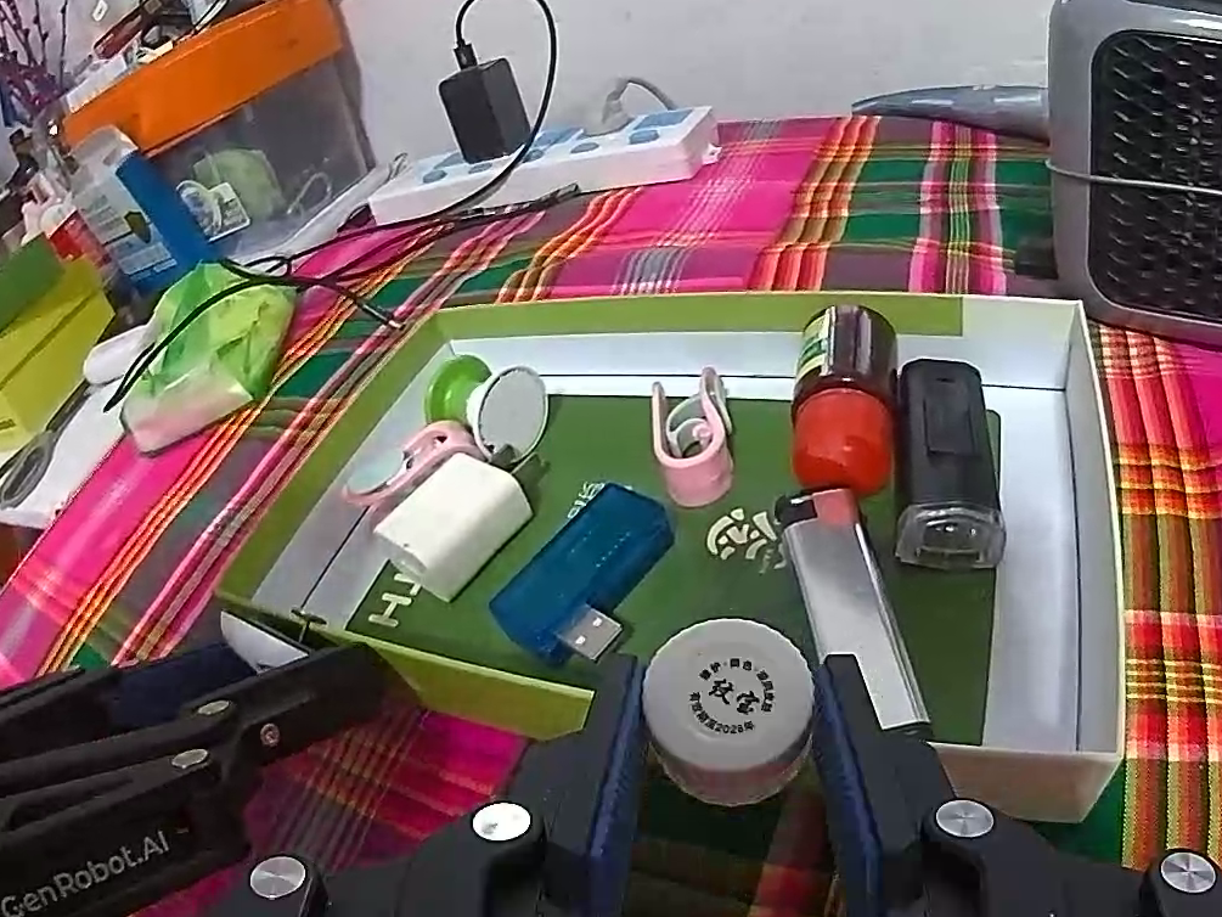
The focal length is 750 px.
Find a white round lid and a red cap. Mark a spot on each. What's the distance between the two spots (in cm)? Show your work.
White round lid: pixel (730, 692), depth: about 11.1 cm
Red cap: pixel (845, 428), depth: about 19.6 cm
Offset across the image: about 5.7 cm
Depth offset = 19.6 - 11.1 = 8.5 cm
Straight-line distance = sqrt(offset across the image^2 + depth offset^2) = sqrt(5.7^2 + 8.5^2) = 10.2 cm
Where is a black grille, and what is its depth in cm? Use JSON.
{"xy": [1183, 110], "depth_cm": 17.5}
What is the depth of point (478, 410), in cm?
23.0
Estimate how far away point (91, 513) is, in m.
0.313
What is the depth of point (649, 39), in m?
0.552
